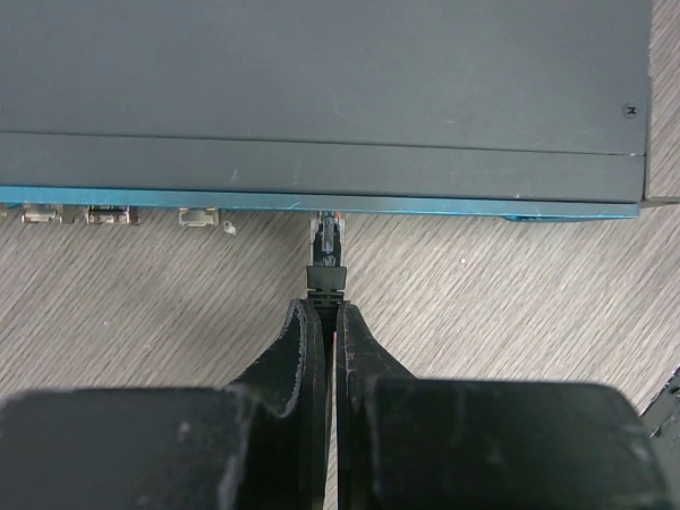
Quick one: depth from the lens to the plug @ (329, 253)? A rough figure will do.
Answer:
about 14 centimetres
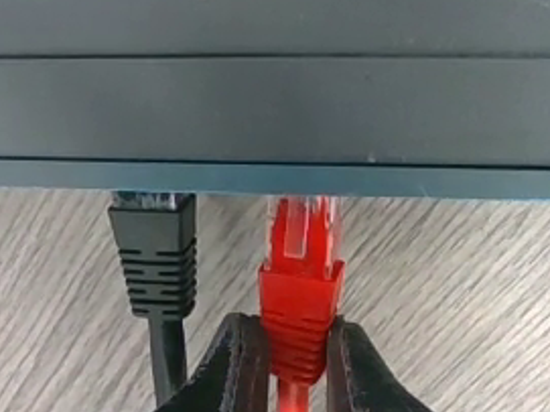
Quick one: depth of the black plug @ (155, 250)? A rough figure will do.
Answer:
about 14 centimetres
